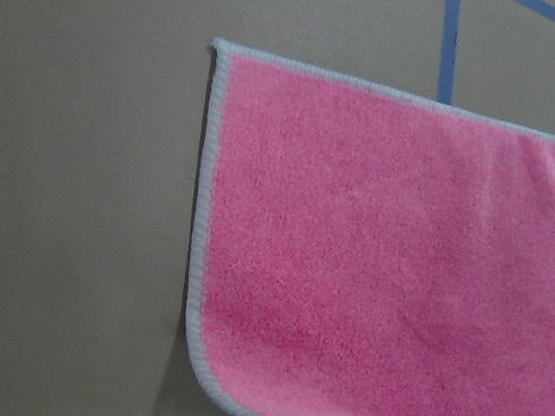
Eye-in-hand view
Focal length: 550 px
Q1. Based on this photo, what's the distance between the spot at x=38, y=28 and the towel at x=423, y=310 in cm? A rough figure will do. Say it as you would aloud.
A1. Twenty centimetres

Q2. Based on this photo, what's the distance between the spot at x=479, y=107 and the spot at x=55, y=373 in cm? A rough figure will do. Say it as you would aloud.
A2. Twenty-four centimetres

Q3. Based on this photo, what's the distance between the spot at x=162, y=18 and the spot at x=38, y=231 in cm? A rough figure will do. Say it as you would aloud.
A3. Ten centimetres

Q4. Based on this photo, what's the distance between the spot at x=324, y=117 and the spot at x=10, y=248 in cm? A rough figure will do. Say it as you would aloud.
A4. Fourteen centimetres

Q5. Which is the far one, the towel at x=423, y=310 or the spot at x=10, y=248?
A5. The towel at x=423, y=310

